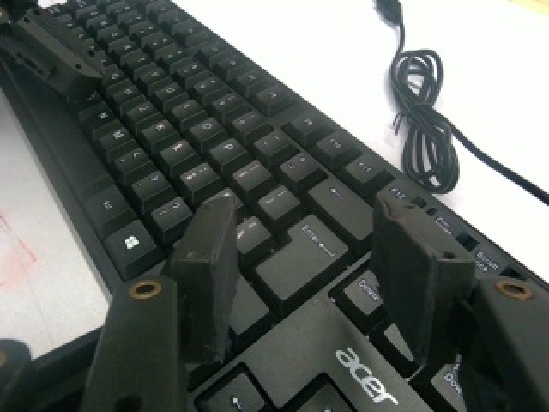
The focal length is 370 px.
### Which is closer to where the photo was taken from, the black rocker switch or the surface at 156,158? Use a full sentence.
I can't find the black rocker switch in this picture.

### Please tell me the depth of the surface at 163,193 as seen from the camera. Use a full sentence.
The camera depth at the surface at 163,193 is 16.1 centimeters.

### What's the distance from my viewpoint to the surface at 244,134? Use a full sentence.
The surface at 244,134 sits 17.9 centimeters from the camera.

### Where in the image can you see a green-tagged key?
This image doesn't seem to have a green-tagged key in it.

